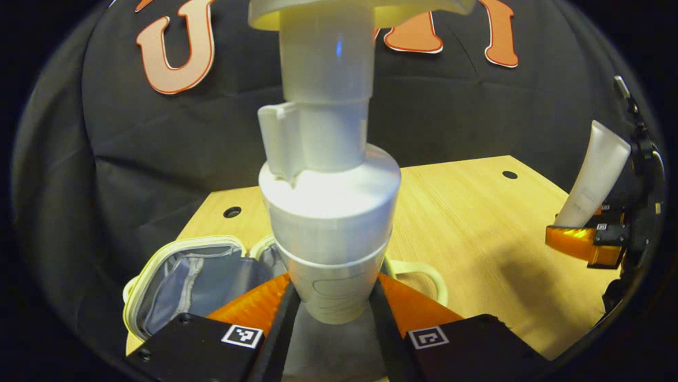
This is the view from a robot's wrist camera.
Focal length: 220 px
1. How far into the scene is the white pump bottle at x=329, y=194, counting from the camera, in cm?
6.8 centimetres
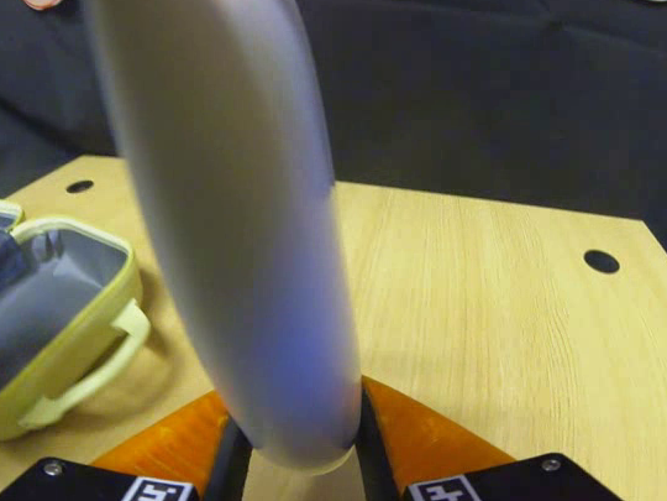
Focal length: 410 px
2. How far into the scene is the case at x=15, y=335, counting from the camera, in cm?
31.6 centimetres
